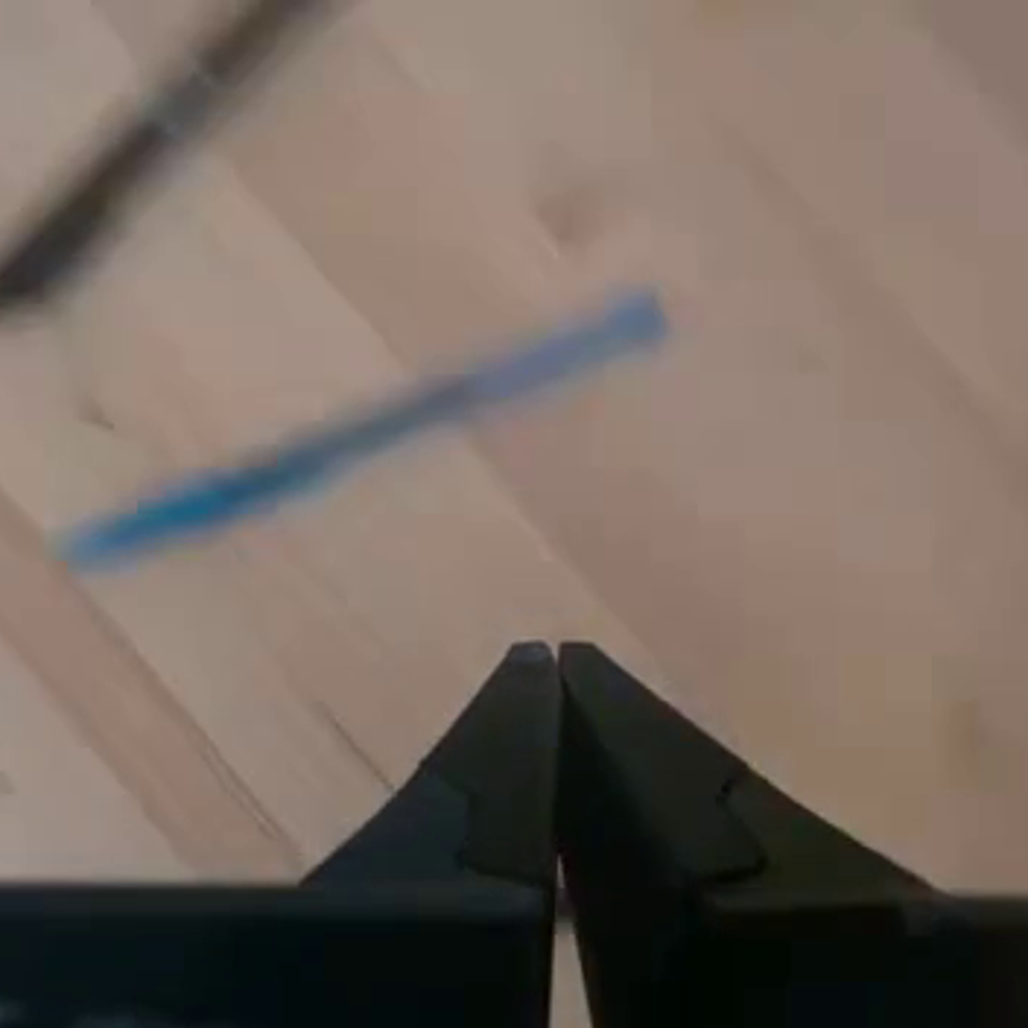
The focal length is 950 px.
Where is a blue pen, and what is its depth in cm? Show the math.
Position in the image: (240, 492)
Edges: (71, 559), (661, 311)
Size in the image = sqrt((661 - 71)^2 + (559 - 311)^2) = 640 px
True size ≈ 15.2 cm
Distance = focal length * true size / size in the image = 950 * 15.2 / 640 = 22.6 cm
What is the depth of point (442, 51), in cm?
22.2
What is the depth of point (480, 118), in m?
0.221
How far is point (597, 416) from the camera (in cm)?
21.8
